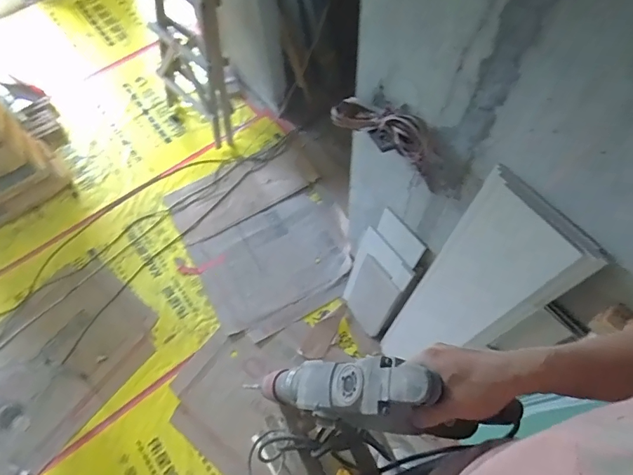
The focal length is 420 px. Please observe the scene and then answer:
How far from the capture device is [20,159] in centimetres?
236.8

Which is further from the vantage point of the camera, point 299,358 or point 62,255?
point 62,255

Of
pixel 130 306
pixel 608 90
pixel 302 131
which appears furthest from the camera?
pixel 302 131

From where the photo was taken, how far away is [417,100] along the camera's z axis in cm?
112.7

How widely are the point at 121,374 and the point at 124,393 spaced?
110 millimetres

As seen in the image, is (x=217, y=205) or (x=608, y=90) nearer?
(x=608, y=90)

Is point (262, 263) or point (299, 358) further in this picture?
point (262, 263)

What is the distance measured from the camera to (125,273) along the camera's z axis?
2.402 m

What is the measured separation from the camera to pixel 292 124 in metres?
2.585

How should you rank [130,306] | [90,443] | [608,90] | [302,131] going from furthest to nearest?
1. [302,131]
2. [130,306]
3. [90,443]
4. [608,90]

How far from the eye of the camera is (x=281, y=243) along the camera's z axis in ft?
7.955

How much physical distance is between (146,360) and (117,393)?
198 mm

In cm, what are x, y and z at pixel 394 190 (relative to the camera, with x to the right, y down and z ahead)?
(26.9, -16.0, 143.7)

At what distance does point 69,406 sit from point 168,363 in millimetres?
493

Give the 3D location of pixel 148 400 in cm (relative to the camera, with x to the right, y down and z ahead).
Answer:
(-83.1, 80.3, 206.8)

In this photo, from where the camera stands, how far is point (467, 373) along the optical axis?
430mm

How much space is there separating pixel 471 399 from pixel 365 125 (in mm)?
946

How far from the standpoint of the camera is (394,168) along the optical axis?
4.495ft

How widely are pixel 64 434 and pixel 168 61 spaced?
6.480 ft

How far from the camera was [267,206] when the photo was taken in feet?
8.102

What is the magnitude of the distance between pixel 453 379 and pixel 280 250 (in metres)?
2.021

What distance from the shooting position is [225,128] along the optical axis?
2.571m

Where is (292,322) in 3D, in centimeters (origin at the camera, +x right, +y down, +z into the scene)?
(-12.6, 44.1, 218.0)
